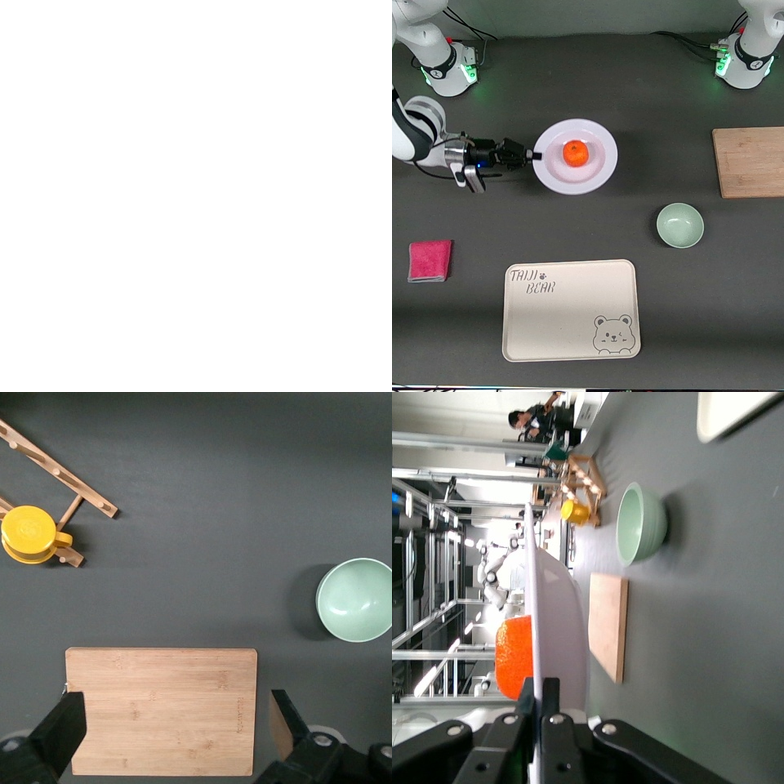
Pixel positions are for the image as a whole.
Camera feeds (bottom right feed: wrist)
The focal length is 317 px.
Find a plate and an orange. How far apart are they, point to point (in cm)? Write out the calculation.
Plate: at (558, 604), depth ≈ 17.9 cm
Orange: at (514, 656), depth ≈ 20.2 cm
Difference in the image plane ≈ 4.5 cm
Depth difference = 20.2 − 17.9 = 2.3 cm
Straight-line distance = √(difference in the image plane² + depth difference²) = √(4.5² + 2.3²) = 5.1 cm
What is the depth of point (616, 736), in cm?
10.6
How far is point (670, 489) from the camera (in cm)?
51.0
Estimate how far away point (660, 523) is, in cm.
49.4
